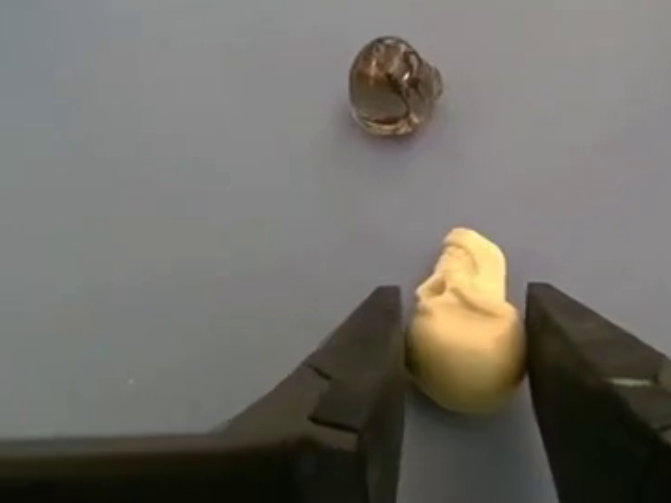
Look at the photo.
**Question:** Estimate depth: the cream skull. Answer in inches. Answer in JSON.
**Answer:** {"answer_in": 3.9}

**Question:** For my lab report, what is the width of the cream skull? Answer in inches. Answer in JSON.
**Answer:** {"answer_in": 0.7}

